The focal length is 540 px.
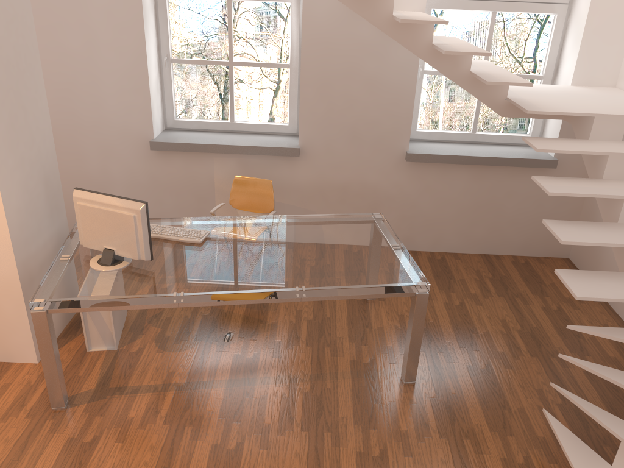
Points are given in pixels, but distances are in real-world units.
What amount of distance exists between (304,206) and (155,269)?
212 centimetres

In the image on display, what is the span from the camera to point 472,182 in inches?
196

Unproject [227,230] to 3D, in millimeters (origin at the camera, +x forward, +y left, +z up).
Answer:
(3784, 591, 28)

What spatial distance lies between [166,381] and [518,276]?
319 centimetres

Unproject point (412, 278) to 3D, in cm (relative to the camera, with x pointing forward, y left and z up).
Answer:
(326, -61, -27)

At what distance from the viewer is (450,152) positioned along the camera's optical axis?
485 cm

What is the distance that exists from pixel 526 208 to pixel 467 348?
1.82 m

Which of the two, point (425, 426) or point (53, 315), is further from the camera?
point (53, 315)

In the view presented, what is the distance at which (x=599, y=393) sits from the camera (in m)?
3.51

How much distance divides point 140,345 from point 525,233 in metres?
3.62

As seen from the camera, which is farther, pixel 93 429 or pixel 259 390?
pixel 259 390

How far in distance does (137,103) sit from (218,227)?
168 cm

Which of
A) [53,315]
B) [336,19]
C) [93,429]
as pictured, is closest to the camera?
[93,429]

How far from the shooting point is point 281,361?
368cm

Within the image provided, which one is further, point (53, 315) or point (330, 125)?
point (330, 125)

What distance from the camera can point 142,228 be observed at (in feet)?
10.3

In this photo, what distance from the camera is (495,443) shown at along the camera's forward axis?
3.09 metres

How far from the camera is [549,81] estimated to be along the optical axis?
4889 millimetres

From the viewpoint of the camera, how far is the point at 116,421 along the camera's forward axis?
3129 millimetres

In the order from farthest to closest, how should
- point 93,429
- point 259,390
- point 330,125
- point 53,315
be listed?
point 330,125 > point 53,315 > point 259,390 > point 93,429

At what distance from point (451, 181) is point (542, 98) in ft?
3.89

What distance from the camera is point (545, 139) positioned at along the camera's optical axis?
3605 millimetres

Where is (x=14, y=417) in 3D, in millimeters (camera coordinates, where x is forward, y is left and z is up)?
(3125, 1722, -1063)
